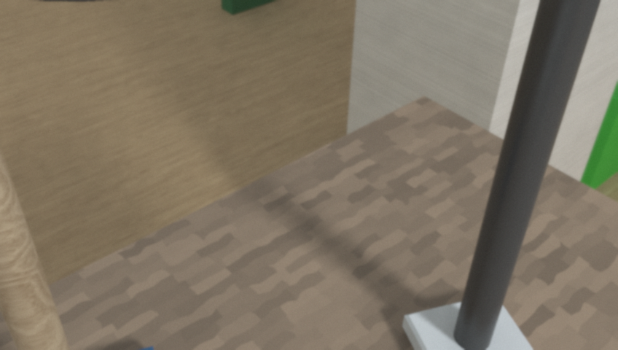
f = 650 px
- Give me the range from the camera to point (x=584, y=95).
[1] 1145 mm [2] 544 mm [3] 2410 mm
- 1
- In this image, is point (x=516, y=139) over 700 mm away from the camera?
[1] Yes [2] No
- 2
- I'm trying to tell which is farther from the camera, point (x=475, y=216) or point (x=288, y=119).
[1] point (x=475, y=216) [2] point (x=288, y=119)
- 2
